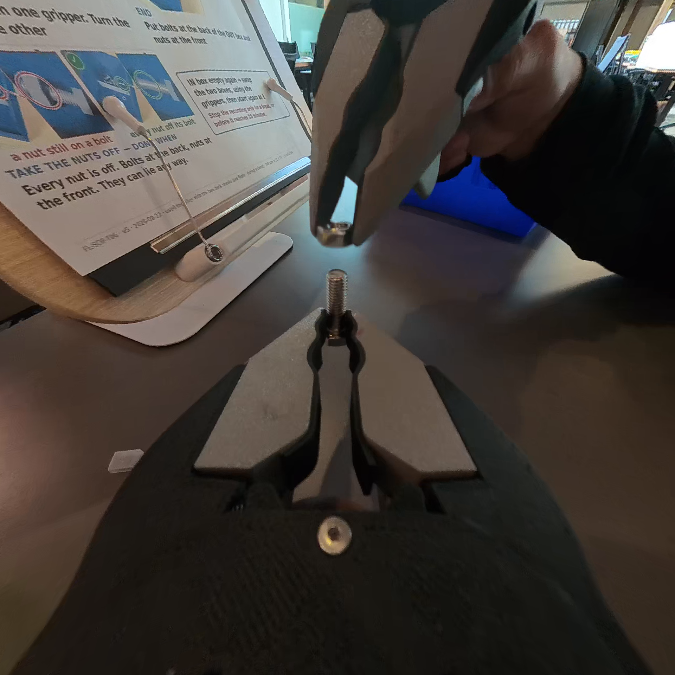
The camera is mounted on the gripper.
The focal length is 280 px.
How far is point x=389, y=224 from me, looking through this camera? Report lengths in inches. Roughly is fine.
Estimated at 17 in.
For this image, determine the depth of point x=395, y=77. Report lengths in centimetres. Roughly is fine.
About 14 cm from the camera.
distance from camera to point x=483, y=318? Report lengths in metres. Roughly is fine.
It's 0.27 m away.
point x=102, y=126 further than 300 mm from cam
No.
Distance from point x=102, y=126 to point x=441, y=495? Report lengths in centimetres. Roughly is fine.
Around 23 cm.
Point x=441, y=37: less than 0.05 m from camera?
No.
